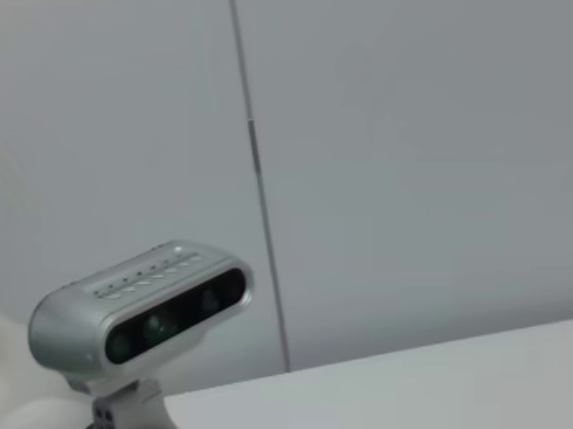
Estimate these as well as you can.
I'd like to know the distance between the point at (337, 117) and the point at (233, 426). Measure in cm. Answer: Estimated: 26.3 cm.
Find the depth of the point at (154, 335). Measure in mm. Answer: The depth is 412 mm.
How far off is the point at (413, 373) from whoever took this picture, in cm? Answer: Its depth is about 79.5 cm.
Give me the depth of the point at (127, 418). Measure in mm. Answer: 436 mm.
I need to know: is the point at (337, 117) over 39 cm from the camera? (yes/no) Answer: Yes
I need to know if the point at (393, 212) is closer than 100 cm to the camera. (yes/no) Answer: Yes
